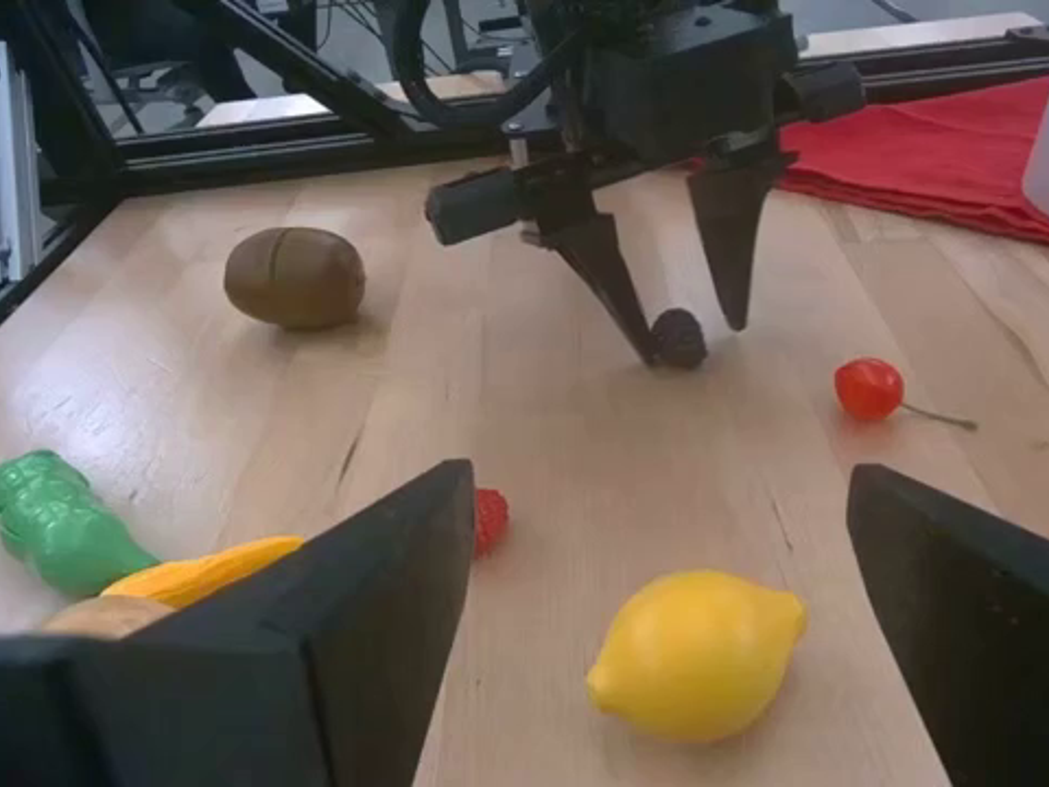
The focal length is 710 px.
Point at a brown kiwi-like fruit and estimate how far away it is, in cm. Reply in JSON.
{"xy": [291, 283], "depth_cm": 33.9}
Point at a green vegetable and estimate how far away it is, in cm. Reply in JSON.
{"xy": [49, 517], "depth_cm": 24.8}
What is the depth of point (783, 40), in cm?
21.9
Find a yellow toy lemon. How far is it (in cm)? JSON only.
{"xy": [685, 676], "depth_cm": 17.7}
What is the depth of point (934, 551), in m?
0.085
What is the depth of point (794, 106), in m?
0.283
